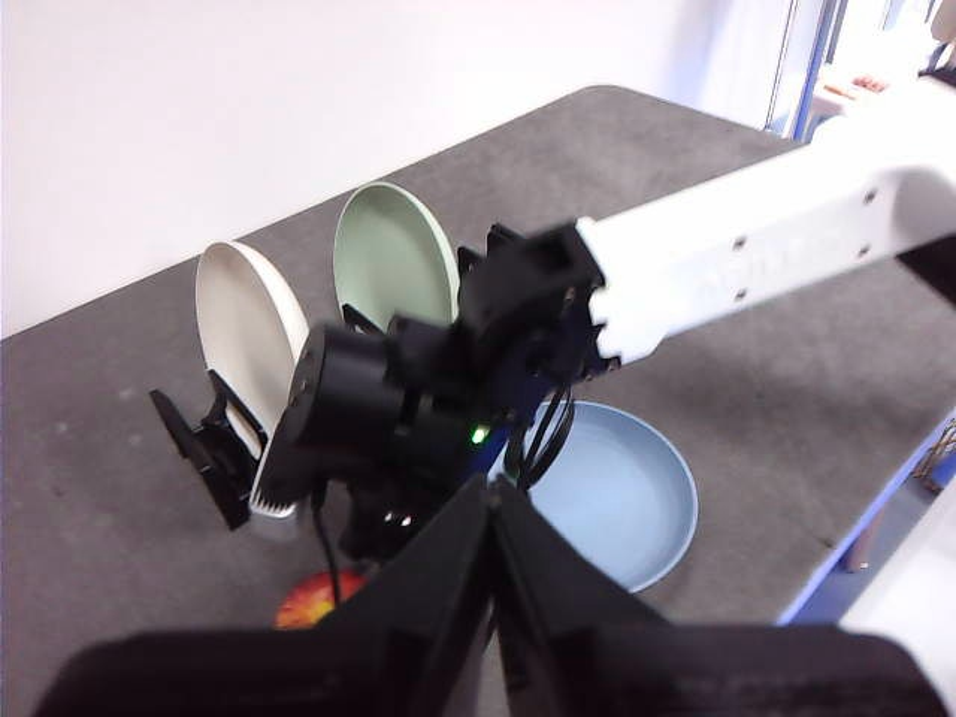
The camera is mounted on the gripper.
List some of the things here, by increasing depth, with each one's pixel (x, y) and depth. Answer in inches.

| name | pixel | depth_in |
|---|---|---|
| red apple | [308, 602] | 18.1 |
| blue plate | [619, 492] | 22.3 |

